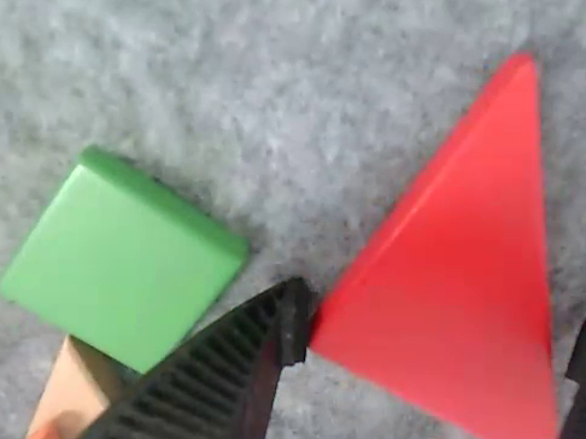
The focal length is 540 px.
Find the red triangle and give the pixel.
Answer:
(462, 279)

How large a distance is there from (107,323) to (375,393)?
0.061 m

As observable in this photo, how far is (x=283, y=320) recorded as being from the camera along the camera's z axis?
0.358 ft

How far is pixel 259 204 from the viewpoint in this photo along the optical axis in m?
0.108

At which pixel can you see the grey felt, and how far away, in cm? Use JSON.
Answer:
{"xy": [305, 37], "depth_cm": 9.4}

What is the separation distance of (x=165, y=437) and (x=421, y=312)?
2.07 inches

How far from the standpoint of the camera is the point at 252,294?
11.7 cm

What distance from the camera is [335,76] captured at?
9.7 cm

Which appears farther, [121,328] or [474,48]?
[121,328]

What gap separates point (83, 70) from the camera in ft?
0.328

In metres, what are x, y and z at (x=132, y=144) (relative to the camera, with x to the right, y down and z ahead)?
(-0.030, -0.014, 0.105)

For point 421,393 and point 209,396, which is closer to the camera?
point 209,396

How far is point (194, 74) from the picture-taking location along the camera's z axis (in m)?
0.098

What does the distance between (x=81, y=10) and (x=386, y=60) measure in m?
0.053

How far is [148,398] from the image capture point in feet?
0.291

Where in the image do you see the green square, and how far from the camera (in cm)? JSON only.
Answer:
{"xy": [123, 256], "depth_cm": 10.8}

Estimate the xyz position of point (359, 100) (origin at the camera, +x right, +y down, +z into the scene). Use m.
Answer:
(0.012, -0.022, 0.098)

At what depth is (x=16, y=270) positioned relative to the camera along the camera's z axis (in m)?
0.111
